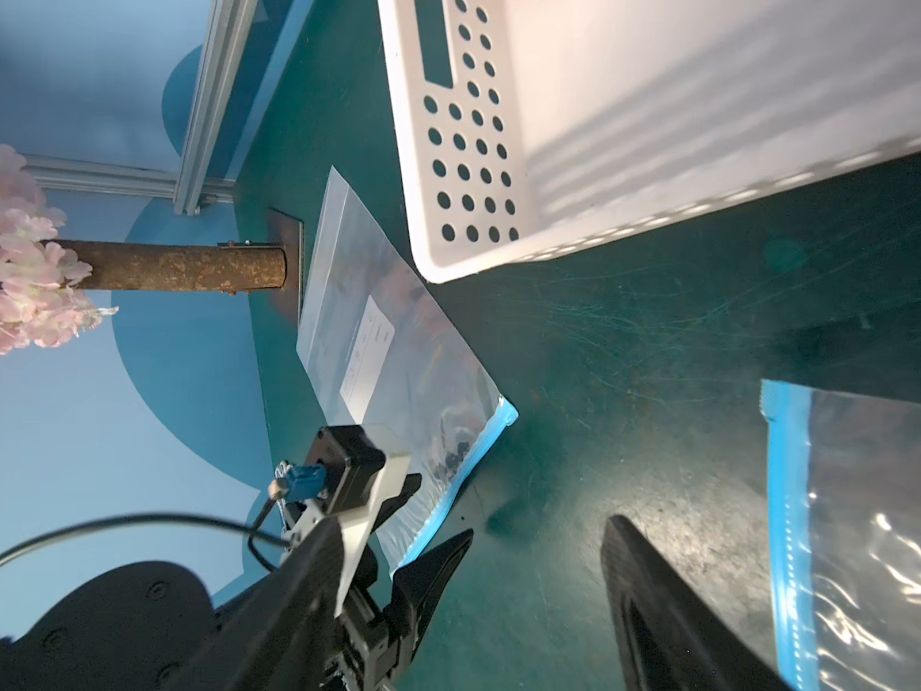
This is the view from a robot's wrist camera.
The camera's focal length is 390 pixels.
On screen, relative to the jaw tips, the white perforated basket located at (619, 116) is higher.
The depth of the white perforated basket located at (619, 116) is 187 millimetres.
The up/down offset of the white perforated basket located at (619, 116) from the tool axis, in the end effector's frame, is 88 millimetres up.
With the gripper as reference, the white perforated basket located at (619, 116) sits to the right.
